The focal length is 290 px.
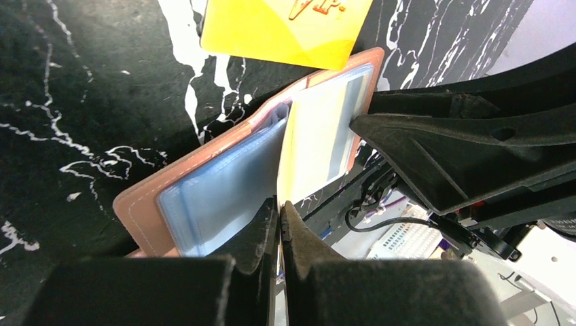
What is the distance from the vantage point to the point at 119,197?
0.328 feet

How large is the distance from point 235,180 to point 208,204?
1.5 centimetres

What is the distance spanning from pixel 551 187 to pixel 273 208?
0.141 m

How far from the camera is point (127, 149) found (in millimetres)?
98

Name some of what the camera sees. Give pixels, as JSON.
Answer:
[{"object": "clear sleeves", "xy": [224, 191]}]

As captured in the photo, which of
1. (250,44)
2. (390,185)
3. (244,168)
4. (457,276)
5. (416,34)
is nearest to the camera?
(457,276)

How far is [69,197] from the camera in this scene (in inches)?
3.68

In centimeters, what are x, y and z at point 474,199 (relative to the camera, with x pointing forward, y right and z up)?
(16.3, 10.7, -1.9)

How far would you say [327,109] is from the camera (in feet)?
0.541

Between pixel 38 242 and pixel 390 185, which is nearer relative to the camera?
pixel 38 242

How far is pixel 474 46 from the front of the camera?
332 mm

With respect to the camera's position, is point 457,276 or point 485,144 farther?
point 485,144

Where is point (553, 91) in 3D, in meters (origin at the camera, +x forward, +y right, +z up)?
(0.147, 0.138, 0.038)

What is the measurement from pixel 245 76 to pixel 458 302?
10.5 cm

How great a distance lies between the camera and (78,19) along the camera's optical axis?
0.069m

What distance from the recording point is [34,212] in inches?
3.48

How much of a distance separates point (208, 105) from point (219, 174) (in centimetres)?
2.8

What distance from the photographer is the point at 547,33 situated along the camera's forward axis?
1.454ft
